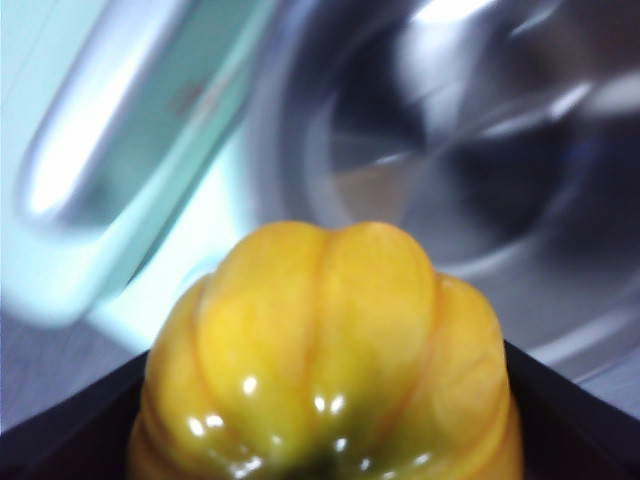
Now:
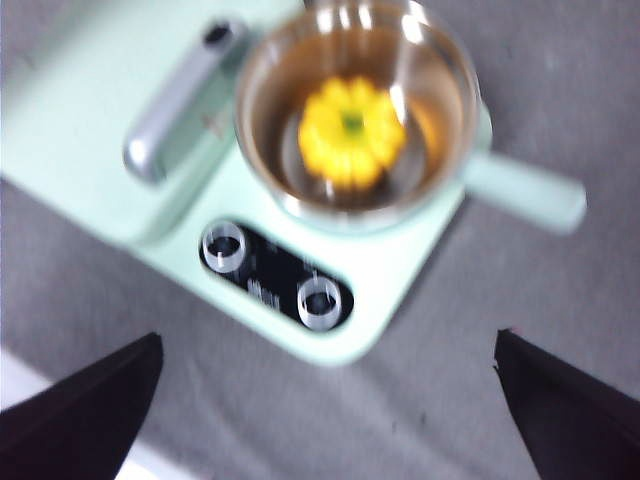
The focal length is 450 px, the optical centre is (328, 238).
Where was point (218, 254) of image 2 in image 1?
hidden
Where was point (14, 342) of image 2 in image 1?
out of view
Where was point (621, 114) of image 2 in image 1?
out of view
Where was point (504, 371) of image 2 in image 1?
on the gripper
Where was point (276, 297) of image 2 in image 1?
hidden
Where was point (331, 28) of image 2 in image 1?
out of view
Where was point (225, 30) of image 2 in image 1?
out of view
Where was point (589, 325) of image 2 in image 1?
out of view
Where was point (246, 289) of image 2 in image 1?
hidden
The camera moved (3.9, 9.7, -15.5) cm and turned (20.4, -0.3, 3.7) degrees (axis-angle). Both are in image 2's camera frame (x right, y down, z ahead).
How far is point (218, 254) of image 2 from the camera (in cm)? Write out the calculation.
In image 1: hidden, so can't triangulate
Depth: about 34.4 cm
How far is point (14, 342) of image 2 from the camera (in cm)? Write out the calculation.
In image 1: out of view, so can't triangulate
Depth: about 41.2 cm
